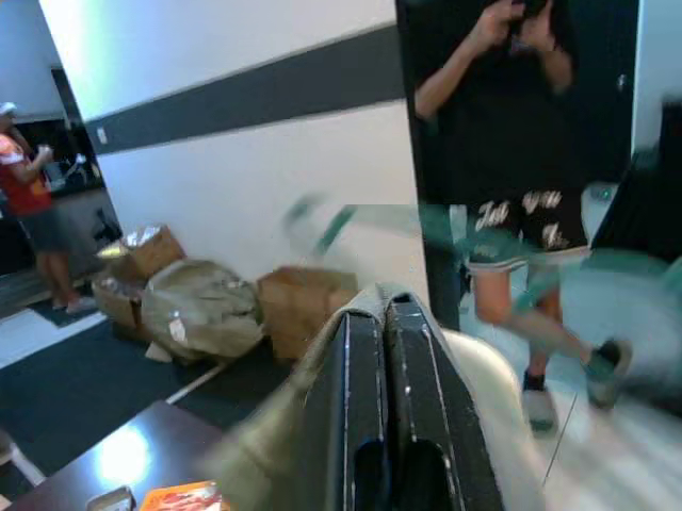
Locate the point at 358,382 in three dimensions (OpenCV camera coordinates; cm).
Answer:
(0.2, 2.1, 7.1)

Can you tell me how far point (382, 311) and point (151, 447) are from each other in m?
0.60

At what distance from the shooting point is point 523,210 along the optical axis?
117.6cm

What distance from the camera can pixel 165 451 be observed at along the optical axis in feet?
1.84

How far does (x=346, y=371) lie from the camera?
0.236 ft

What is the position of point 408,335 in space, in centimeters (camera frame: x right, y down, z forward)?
(1.2, 1.5, 8.2)

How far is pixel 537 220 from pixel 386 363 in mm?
1189

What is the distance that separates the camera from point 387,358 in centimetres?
7.8

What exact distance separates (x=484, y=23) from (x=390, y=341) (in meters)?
1.09

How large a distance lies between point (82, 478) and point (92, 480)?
18 mm

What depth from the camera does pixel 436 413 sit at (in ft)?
0.23

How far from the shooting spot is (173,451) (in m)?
0.56

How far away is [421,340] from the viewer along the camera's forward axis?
0.08 metres

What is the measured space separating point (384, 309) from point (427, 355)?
0.02 m

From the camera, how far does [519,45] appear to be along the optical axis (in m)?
1.02

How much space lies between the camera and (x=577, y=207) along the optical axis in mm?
1133

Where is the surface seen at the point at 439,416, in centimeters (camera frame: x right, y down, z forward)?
(1.5, 2.6, 6.8)
